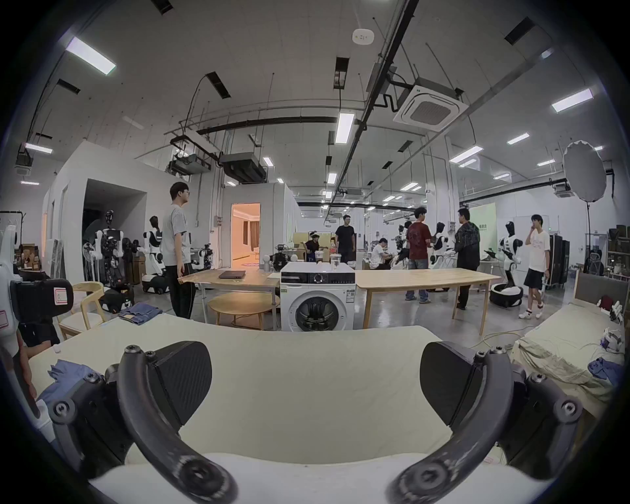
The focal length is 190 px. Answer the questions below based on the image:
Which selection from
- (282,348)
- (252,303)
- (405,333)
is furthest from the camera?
(252,303)

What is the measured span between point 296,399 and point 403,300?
330.2 cm

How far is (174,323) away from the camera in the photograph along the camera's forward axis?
89.1 cm

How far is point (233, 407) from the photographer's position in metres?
0.409

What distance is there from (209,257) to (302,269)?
3048mm

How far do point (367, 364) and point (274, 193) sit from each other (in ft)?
20.707

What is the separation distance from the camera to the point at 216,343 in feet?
2.578

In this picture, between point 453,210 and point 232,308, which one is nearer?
point 232,308

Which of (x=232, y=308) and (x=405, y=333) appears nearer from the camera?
(x=405, y=333)

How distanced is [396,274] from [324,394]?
1558 mm

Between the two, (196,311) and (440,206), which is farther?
(440,206)

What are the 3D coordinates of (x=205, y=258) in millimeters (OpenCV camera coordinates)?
(-2286, 126, 3485)

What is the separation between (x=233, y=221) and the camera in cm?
659.6

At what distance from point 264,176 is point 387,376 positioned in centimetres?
663.1

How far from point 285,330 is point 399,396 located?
3.651 feet

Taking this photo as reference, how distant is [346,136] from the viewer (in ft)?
11.763

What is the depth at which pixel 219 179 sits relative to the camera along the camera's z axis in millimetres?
5762

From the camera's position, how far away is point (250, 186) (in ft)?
20.340

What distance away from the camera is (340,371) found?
639mm

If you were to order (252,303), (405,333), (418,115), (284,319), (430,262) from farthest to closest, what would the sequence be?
(430,262)
(418,115)
(252,303)
(284,319)
(405,333)

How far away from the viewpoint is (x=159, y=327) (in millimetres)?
785

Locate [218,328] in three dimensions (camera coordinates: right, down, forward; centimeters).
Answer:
(-56.8, 44.9, 94.8)

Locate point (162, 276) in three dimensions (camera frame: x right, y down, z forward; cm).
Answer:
(-305.2, 47.4, 289.5)
